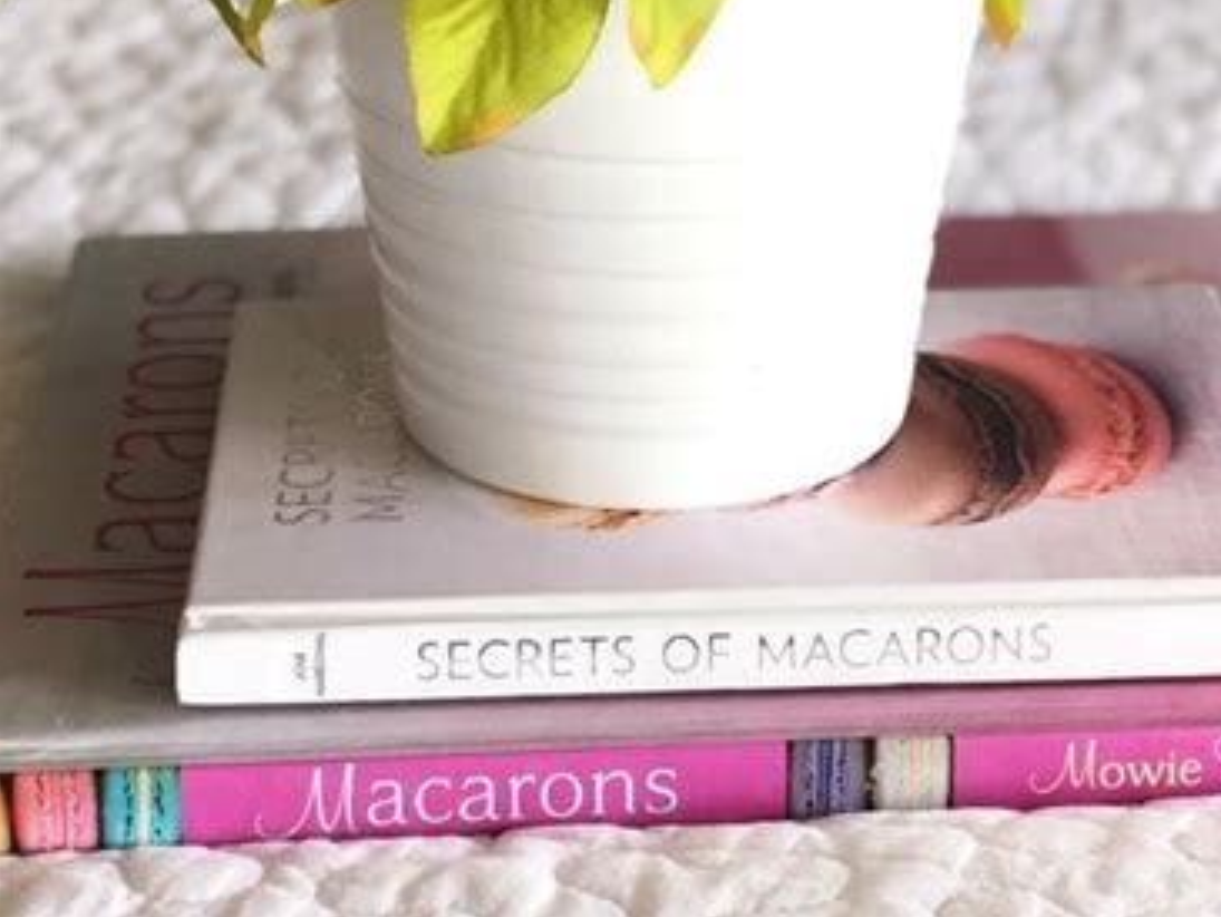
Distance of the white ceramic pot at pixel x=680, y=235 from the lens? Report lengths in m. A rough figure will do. Roughly 0.87 m
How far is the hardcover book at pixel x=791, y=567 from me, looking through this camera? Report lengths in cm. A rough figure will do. Roughly 88 cm
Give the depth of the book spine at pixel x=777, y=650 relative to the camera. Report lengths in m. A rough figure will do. Roughly 0.86 m
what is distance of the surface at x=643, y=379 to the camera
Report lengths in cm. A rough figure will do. Roughly 88 cm
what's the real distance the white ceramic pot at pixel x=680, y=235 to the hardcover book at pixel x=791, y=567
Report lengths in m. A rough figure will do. Roughly 0.06 m
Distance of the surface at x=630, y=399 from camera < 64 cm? No
